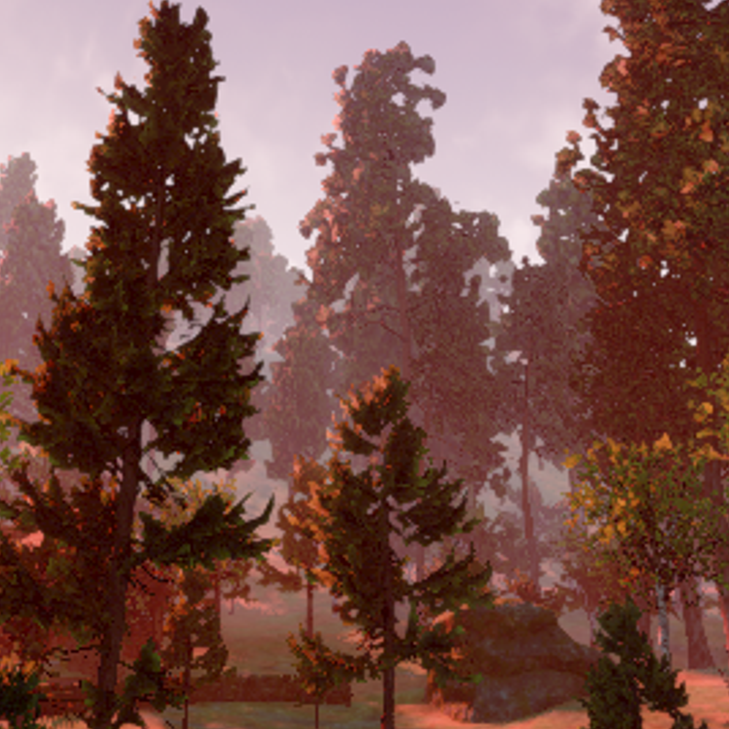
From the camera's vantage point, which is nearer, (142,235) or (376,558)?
(142,235)

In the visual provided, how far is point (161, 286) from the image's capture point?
25.7 metres

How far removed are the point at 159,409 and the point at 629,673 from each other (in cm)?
1491

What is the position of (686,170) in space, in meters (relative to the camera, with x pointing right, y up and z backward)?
(15.47, 10.06, -45.47)

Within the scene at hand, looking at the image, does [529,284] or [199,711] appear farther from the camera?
[529,284]

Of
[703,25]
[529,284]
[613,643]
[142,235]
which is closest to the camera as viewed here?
[142,235]

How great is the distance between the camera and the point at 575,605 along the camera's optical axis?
240 ft

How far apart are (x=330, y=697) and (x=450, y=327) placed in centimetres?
3805

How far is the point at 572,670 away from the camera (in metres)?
44.2

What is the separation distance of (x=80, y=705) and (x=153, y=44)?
27.8 m

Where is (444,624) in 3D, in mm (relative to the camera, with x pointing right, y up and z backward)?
(3195, -11770, -46799)

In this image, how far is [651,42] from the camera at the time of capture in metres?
53.9

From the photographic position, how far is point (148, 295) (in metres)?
23.0

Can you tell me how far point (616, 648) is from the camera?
93.3ft

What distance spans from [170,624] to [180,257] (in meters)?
17.0

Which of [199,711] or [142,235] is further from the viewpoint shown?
[199,711]

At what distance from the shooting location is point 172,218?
2430 centimetres

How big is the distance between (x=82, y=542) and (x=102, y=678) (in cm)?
334

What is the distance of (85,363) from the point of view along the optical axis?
24104mm

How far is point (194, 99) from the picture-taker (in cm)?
2438

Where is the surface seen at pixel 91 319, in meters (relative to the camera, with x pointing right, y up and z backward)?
(-8.51, 1.42, -26.11)

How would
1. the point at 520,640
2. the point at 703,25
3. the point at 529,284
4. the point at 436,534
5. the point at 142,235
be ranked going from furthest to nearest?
1. the point at 529,284
2. the point at 703,25
3. the point at 520,640
4. the point at 436,534
5. the point at 142,235

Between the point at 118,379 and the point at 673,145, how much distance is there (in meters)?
39.4
